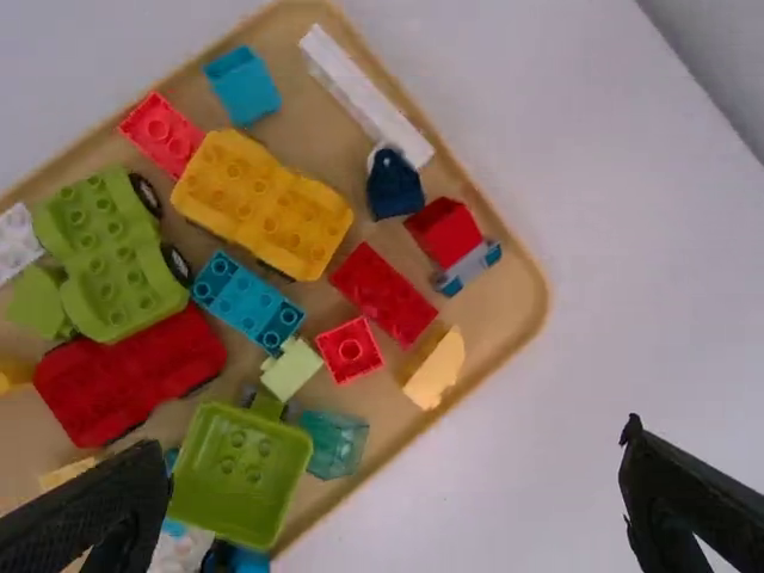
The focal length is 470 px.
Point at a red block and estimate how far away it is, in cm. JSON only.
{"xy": [373, 285], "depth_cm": 27.8}
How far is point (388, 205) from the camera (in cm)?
27.0
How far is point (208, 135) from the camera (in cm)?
26.6
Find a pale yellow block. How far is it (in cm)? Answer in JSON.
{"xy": [427, 373], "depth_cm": 27.1}
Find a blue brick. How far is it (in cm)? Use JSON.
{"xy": [240, 78], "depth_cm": 27.0}
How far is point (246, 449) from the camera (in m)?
0.26
